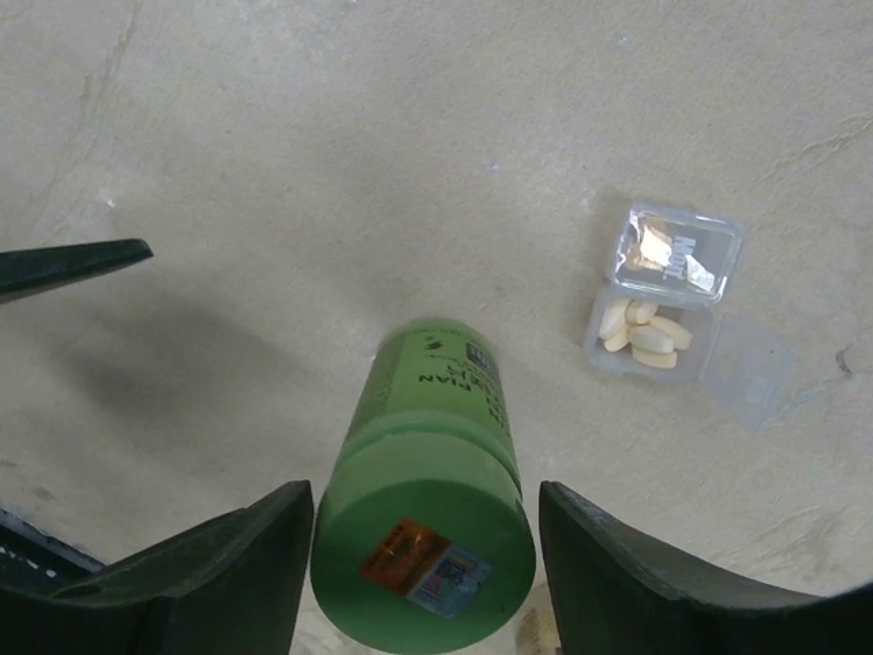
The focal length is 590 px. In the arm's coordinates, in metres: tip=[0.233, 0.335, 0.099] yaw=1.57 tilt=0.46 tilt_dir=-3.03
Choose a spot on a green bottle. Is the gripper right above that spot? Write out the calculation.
Green bottle: pixel (424, 549)
Spot straight below the gripper: (423, 481)
Gap right in the picture: about 0.002 m
Gap up in the picture: about 0.000 m
Picture right, in the arm's axes = (cos(yaw), sin(yaw)) = (cos(1.57), sin(1.57)) = (0.001, 1.000)
Picture up, in the arm's axes = (-sin(yaw), cos(yaw)) = (-1.000, 0.001)
Move = gap right * picture right + gap up * picture up = 0.002 * (0.001, 1.000) + 0.000 * (-1.000, 0.001) = (0.000, 0.002) m
Goal = tip + move = (0.233, 0.335) + (0.000, 0.002) = (0.233, 0.337) m
Length of the move = sqrt(0.000^2 + 0.002^2) = 0.002 m
Lined up (within 0.02 m)? 0.002 < 0.02, so yes
